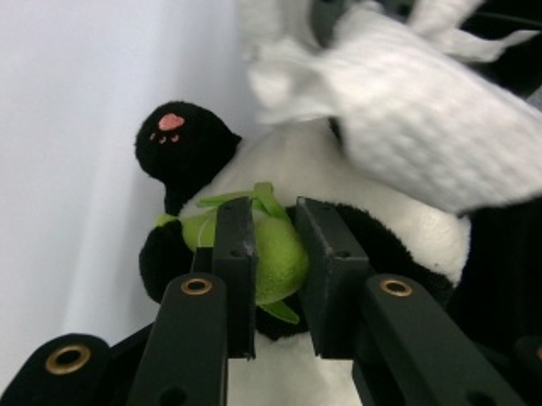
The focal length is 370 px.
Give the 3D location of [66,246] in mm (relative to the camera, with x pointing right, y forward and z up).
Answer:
(-142, 245, -30)

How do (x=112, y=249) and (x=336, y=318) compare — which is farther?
(x=112, y=249)

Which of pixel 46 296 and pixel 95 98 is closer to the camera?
pixel 46 296

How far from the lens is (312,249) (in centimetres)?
9.2

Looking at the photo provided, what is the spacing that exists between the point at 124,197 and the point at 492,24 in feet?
1.114

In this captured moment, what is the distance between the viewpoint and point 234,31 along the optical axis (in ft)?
1.096

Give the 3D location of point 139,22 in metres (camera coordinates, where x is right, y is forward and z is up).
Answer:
(-0.121, 0.329, 0.167)

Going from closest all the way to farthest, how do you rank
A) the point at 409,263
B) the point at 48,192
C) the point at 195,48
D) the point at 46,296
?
the point at 409,263
the point at 46,296
the point at 48,192
the point at 195,48

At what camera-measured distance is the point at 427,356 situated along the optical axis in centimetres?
5.6

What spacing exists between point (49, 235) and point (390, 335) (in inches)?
10.02

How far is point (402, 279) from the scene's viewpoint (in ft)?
0.255

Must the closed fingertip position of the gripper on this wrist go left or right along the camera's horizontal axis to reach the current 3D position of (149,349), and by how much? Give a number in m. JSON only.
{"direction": "left", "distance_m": 0.018}

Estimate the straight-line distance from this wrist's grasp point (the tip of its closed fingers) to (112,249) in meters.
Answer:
0.175

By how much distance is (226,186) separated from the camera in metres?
0.158

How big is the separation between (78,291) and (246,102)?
0.631 ft

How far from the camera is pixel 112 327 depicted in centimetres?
22.8

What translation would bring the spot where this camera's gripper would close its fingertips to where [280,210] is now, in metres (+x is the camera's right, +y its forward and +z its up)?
(0.003, 0.007, 0.005)

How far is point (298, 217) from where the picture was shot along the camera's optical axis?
0.114 meters

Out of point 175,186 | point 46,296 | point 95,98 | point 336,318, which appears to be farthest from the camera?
point 95,98

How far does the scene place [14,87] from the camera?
0.954 ft

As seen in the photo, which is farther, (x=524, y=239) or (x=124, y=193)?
(x=524, y=239)

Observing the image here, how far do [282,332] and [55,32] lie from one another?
33.9cm

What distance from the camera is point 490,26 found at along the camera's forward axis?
13.09 inches

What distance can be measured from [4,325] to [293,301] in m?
0.217

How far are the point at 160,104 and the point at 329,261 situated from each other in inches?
10.23

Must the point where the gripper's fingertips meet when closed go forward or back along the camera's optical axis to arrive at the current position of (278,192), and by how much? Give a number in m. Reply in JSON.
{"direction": "forward", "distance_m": 0.026}

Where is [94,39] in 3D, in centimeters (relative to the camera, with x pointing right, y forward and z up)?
(-15.9, 31.7, 14.7)
